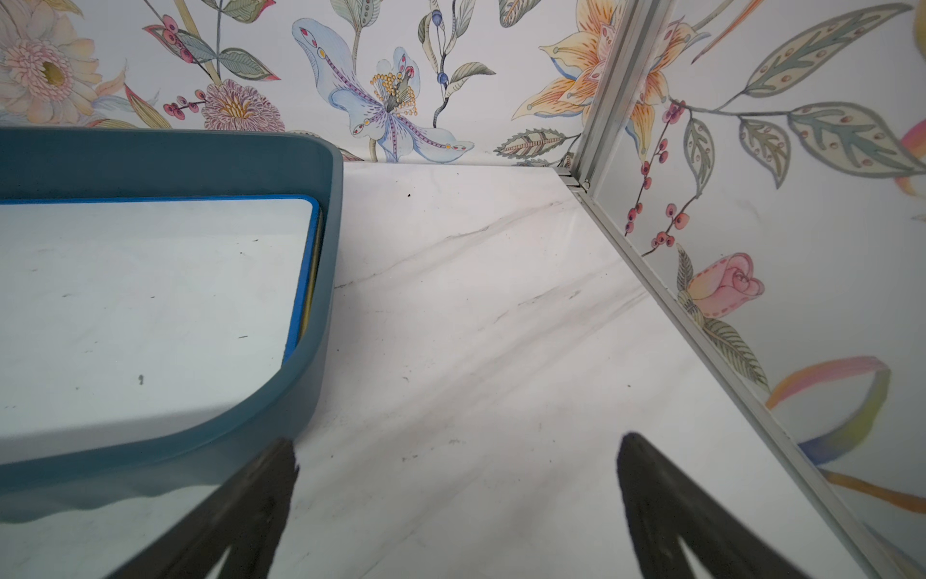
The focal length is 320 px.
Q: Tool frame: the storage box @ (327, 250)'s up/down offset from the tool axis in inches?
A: up 0.8
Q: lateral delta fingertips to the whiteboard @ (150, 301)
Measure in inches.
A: left 7.6
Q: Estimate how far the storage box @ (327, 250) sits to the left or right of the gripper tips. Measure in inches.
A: left 2.8
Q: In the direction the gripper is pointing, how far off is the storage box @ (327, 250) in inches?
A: 4.1
